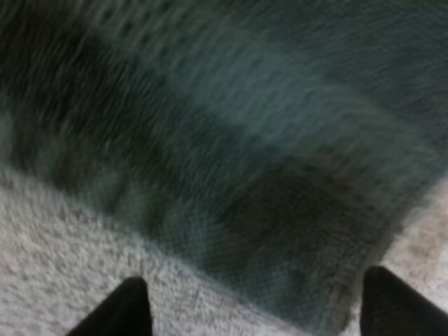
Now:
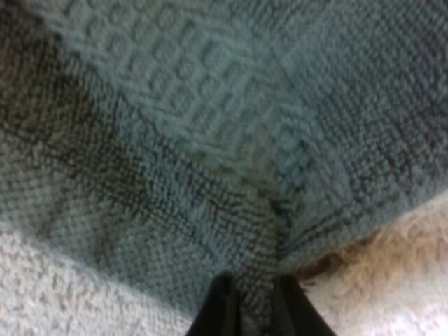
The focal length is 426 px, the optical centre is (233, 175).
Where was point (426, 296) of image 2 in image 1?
out of view
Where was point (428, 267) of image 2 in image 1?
out of view
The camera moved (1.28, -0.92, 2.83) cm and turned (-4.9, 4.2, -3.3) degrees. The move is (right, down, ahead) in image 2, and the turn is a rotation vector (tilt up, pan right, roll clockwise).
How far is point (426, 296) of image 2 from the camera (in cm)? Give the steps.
Same point in image 1: out of view, so can't triangulate
Depth by eye ≈ 10.0 cm
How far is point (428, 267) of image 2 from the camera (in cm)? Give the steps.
Same point in image 1: out of view, so can't triangulate
Depth by eye ≈ 9.8 cm
